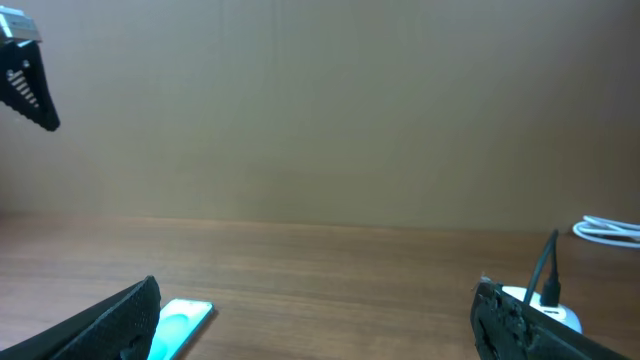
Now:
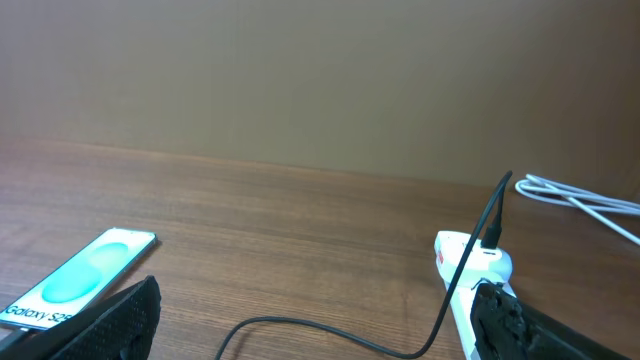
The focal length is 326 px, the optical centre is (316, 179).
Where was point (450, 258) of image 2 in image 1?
hidden
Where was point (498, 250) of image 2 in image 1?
[561, 308]
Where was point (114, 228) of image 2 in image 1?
[176, 299]
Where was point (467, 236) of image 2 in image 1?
[524, 291]
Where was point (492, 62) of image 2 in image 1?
[525, 109]
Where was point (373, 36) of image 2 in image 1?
[402, 98]
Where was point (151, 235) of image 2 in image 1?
[209, 305]
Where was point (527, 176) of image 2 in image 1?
[585, 218]
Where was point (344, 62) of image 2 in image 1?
[377, 124]
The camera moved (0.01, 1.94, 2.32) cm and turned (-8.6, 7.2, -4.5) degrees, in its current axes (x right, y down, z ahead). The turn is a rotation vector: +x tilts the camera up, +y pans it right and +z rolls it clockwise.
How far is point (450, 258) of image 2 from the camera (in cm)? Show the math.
Same point in image 1: hidden, so can't triangulate
Depth by eye ≈ 33.3 cm
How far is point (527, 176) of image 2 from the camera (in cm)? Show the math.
Same point in image 1: (585, 218)
Lens distortion: small
Without the rotation = (585, 218) rotated by (8.6, -7.2, 4.5) degrees = (518, 185)
Disparity in x = 518 - 527 = -9 px, too small to triangulate
Depth by eye ≈ 59.3 cm
